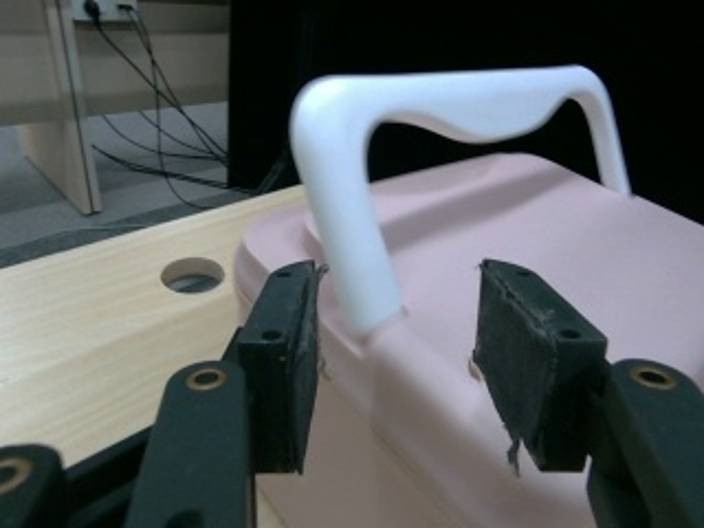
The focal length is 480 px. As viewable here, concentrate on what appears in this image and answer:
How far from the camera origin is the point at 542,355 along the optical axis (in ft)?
0.245

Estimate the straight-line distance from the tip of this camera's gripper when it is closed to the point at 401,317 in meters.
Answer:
0.030

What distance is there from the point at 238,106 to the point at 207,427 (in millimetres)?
1472

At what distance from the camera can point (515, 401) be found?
85mm

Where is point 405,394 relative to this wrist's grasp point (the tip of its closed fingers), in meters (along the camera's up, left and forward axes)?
(-0.028, -0.003, 0.016)

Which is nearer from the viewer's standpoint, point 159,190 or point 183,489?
point 183,489

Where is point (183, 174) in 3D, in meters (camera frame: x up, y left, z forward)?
(0.354, 0.667, 1.906)

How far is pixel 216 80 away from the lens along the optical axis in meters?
1.628

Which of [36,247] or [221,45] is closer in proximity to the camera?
[36,247]

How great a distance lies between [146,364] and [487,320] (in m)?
0.270

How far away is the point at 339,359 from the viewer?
0.146 metres

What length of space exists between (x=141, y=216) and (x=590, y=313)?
166.7cm

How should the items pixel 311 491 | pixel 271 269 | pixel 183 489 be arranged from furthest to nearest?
pixel 311 491 → pixel 271 269 → pixel 183 489

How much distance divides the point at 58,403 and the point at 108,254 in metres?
0.154

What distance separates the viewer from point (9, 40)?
1.232m

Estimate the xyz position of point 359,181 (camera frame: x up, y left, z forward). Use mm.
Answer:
(23, -2, 136)

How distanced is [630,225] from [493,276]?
0.528ft

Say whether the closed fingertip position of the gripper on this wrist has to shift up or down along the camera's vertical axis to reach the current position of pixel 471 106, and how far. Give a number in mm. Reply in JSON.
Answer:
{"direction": "up", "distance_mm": 67}

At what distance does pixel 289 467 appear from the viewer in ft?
0.251

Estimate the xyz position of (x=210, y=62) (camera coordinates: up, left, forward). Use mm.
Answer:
(667, 469, 1583)

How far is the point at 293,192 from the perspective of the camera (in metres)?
0.539

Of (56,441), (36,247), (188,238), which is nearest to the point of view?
(56,441)

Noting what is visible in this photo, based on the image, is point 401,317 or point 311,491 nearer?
point 401,317

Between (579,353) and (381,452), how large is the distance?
8.6 centimetres

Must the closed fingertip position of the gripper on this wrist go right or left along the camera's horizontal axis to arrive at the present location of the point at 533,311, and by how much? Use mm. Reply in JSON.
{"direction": "right", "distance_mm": 19}

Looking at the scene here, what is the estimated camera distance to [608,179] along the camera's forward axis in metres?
0.252

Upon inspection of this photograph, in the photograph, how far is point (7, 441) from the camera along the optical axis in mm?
252
